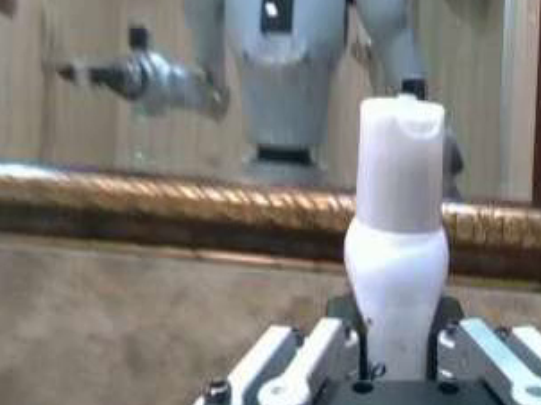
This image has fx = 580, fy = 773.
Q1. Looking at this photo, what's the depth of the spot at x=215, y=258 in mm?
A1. 546 mm

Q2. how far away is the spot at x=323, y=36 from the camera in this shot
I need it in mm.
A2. 1212 mm

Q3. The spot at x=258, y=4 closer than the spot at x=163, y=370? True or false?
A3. false

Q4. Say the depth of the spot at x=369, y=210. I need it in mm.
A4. 195 mm

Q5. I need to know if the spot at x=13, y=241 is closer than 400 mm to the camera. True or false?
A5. false

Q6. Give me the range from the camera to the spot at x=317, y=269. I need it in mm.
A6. 521 mm

